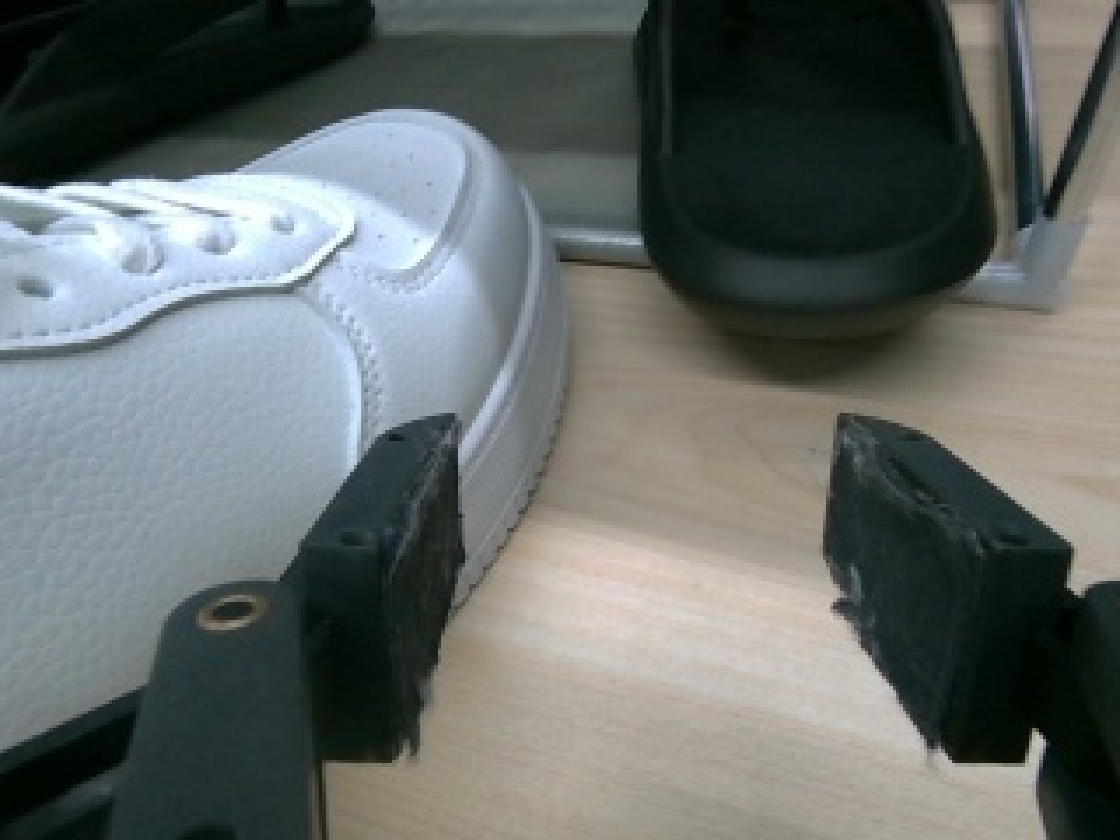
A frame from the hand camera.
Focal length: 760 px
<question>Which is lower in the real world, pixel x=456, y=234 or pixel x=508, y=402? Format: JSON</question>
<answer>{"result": "pixel x=508, y=402"}</answer>
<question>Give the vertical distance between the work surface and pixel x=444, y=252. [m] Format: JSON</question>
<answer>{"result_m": 0.051}</answer>
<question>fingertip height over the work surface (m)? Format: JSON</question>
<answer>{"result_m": 0.052}</answer>
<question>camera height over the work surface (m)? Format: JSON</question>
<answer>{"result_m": 0.137}</answer>
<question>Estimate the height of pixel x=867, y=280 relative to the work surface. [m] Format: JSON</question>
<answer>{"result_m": 0.036}</answer>
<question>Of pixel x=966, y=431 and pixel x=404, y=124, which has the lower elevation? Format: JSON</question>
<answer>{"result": "pixel x=966, y=431"}</answer>
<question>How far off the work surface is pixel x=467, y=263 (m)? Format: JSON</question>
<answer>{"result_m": 0.047}</answer>
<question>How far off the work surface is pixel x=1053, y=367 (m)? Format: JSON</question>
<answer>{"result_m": 0.000}</answer>
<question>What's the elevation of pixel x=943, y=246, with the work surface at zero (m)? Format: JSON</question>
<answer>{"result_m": 0.037}</answer>
